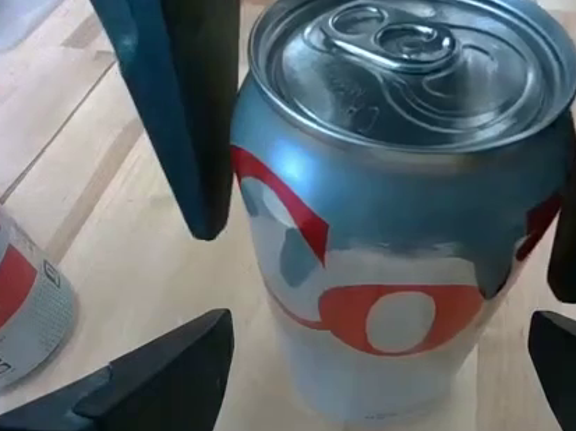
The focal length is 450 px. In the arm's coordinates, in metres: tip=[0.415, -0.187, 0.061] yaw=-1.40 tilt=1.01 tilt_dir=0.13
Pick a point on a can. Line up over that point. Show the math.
Can: at (405, 140)
Spot straight below the gripper: (384, 328)
Gap right in the image ≈ -0.005 m, after correcting for the viewing angle (in raw pixels, the point is right of the landing spot)
Gap up in the image ≈ -0.002 m
Image right, in the arm's axes = (cos(yaw), sin(yaw)) = (cos(-1.40), sin(-1.40)) = (0.170, -0.985)
Image up, in the arm's axes = (-sin(yaw), cos(yaw)) = (0.985, 0.170)
Move = gap right * image right + gap up * image up = -0.005 * (0.170, -0.985) + (-0.002) * (0.985, 0.170) = (-0.003, 0.005) m
Target = tip + move = (0.415, -0.187) + (-0.003, 0.005) = (0.412, -0.182) m
Length of the move = sqrt((-0.003)^2 + 0.005^2) = 0.006 m
Already lined up (within 0.02 m)? 0.006 < 0.02, so yes
